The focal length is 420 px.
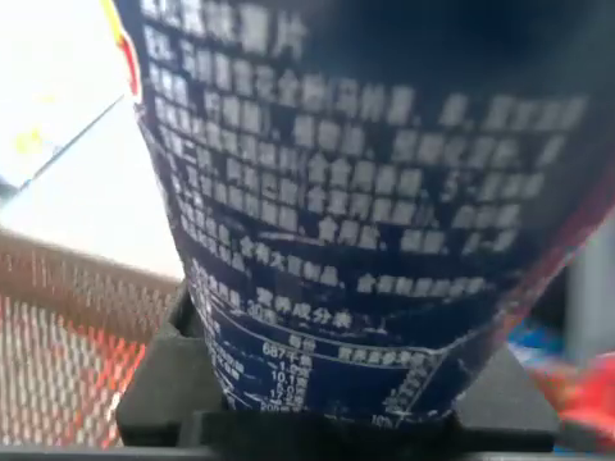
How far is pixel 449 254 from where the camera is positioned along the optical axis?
0.049 meters

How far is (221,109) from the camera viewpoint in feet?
0.136

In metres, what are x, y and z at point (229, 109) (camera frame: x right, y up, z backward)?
(-0.008, 0.012, -0.041)

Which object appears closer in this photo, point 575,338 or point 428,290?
point 428,290

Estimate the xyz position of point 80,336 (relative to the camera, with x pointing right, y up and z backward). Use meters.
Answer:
(-0.199, -0.092, -0.354)

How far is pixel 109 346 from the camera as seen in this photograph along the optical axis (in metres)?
0.350

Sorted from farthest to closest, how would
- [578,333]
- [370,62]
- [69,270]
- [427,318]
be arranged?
[69,270] > [578,333] > [427,318] > [370,62]

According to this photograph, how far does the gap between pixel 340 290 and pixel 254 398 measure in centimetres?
3.0

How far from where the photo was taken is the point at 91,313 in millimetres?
348

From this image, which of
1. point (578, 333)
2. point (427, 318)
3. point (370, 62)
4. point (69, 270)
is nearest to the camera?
point (370, 62)

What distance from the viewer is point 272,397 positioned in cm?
7.0

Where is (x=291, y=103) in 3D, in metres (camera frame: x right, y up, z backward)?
(-0.002, 0.011, -0.038)

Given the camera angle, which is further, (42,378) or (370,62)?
(42,378)

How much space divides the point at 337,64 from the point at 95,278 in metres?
0.343

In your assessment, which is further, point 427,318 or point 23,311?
point 23,311

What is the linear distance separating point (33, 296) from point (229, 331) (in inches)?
14.79

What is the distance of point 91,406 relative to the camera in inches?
12.67

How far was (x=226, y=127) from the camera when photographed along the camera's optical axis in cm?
4.3

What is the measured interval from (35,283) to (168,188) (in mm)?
372

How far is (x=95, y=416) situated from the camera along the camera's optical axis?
31.7cm

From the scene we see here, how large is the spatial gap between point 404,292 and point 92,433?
34.7 centimetres

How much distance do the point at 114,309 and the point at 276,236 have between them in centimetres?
33.5

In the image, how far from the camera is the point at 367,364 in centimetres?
6.1
